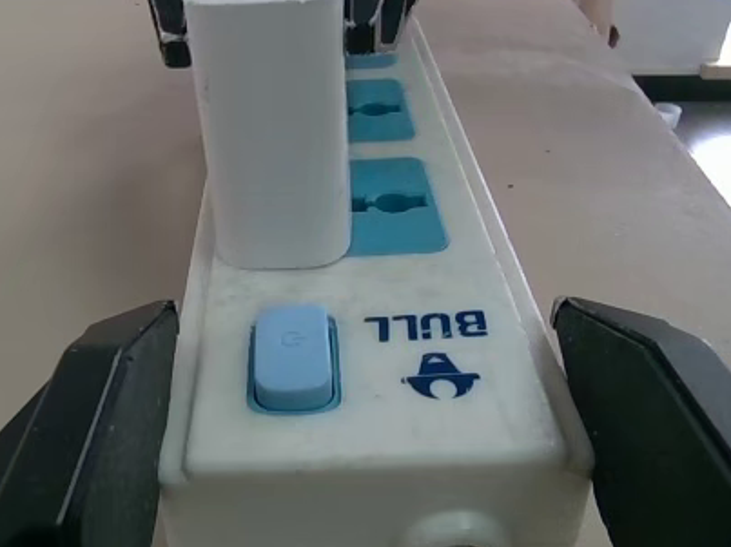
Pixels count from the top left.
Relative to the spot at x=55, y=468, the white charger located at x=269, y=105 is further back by 0.038 m.
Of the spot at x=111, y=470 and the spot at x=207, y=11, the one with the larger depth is the spot at x=207, y=11.
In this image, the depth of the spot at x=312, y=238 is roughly 0.117 m.
